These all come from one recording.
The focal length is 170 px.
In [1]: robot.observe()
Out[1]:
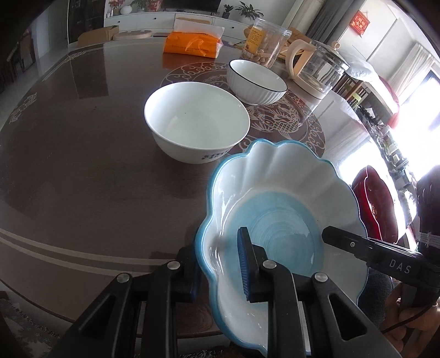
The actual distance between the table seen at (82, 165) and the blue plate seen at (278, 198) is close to 23 cm.
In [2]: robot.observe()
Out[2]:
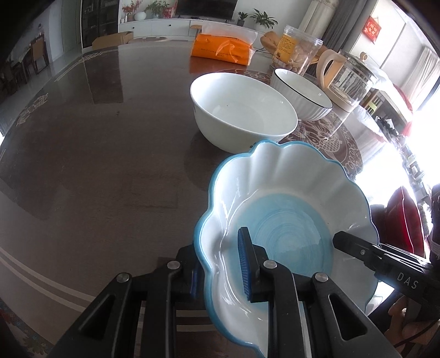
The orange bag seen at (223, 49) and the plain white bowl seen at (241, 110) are 26 cm apart.
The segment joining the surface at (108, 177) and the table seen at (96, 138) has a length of 7 cm.
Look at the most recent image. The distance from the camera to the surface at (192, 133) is 19 cm.
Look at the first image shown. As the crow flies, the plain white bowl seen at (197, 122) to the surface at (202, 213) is 11 cm.
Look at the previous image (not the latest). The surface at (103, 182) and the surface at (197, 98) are 15 cm apart.
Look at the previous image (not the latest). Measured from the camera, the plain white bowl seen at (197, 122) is 20 cm away.
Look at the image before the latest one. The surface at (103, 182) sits 15 cm from the camera.
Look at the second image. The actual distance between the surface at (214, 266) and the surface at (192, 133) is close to 15 cm.
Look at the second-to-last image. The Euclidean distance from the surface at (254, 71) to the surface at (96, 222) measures 36 cm.
